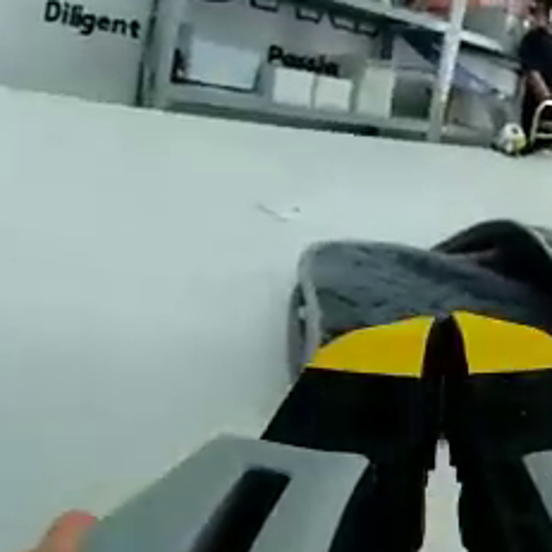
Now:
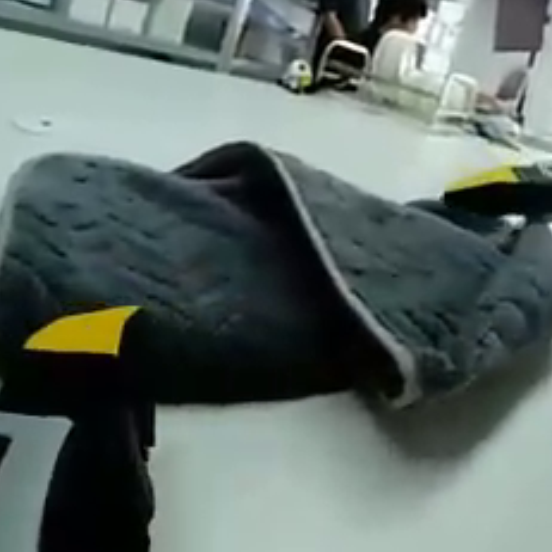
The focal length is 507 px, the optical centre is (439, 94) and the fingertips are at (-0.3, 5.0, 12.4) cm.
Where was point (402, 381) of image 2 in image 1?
out of view
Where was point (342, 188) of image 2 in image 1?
out of view
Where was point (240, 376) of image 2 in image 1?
[519, 411]
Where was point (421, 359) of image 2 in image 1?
out of view
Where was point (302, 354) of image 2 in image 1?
out of view
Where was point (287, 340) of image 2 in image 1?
out of view
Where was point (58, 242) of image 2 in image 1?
[364, 318]
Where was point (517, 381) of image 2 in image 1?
out of view
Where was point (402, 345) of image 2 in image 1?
out of view
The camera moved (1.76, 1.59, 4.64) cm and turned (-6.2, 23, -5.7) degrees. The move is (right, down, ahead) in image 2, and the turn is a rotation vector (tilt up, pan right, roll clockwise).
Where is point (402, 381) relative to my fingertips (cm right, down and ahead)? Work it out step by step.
Match in image 1: out of view, so can't triangulate
Estimated depth ≈ 16.7 cm
Right of the camera ≈ -1.4 cm
Down from the camera ≈ 10.7 cm
Offset = (right, down, depth) - fingertips = (-1.4, 10.7, 16.7) - (-0.3, 5.0, 12.4) = (-1.1, 5.7, 4.3) cm
Would closing now pinch that exact spot? no
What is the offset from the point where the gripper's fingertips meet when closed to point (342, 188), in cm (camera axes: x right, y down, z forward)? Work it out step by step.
Match in image 1: out of view, so can't triangulate
Estimated depth ≈ 26.3 cm
Right of the camera = (x - centre x) * depth / focal length = (342 - 439) * 26.3 / 507 = -5.0 cm
Down from the camera = (y - centre y) * depth / focal length = (188 - 94) * 26.3 / 507 = 4.9 cm
Offset = (right, down, depth) - fingertips = (-5.0, 4.9, 26.3) - (-0.3, 5.0, 12.4) = (-4.7, -0.1, 13.9) cm
Would closing now pinch that exact spot? no
